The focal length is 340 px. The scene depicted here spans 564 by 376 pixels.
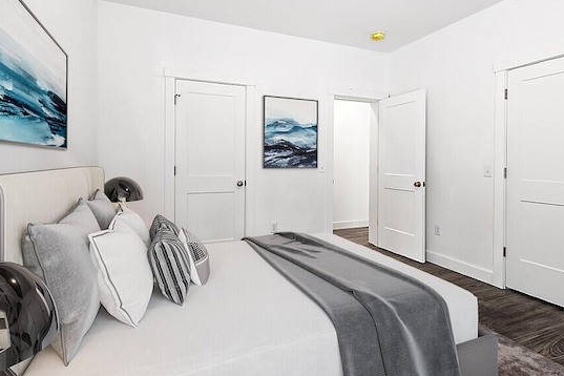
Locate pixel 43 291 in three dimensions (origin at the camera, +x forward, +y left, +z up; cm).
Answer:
(63, 43, -18)

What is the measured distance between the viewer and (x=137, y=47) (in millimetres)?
3343

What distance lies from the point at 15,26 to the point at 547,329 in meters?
3.46

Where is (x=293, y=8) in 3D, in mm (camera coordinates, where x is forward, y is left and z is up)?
(3288, -114, 1753)

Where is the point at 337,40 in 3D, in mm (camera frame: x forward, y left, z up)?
(4077, -677, 1791)

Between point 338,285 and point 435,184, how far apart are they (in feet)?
9.05

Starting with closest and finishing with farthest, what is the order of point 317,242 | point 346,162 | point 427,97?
1. point 317,242
2. point 427,97
3. point 346,162

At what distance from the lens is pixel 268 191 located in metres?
3.98

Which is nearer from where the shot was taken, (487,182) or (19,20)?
(19,20)

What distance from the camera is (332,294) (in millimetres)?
1496

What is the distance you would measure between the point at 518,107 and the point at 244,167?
270 centimetres

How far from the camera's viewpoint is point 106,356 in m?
1.08

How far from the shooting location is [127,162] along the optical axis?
3362 millimetres

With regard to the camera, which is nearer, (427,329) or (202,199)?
(427,329)

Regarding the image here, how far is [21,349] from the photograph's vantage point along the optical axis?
57 cm

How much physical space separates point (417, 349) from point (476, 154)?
8.61ft

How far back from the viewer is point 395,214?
4.25 meters

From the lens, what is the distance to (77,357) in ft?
3.52

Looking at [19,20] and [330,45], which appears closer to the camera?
[19,20]

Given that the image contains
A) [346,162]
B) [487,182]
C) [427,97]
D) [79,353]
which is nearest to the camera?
[79,353]

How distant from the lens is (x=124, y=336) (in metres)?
1.19

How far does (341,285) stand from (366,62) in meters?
3.58

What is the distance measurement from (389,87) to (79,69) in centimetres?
357
